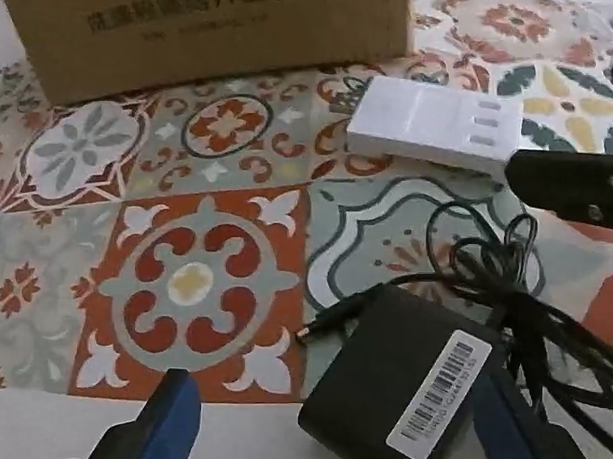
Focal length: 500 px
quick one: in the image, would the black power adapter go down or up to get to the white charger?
up
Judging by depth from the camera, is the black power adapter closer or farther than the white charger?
closer
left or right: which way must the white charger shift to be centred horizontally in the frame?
left
